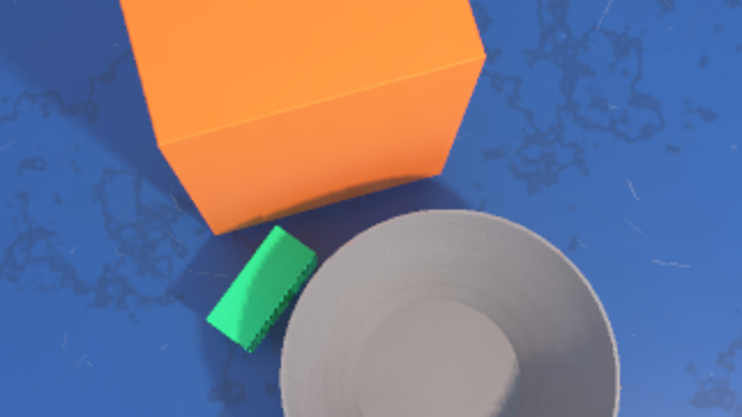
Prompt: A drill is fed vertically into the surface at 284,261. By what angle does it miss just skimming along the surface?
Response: 90 deg

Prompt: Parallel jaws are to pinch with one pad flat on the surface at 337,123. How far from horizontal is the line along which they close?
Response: 0 deg

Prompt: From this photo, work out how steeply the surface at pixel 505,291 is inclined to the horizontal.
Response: 58 deg

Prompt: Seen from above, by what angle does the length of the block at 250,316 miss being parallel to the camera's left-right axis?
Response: 55 deg

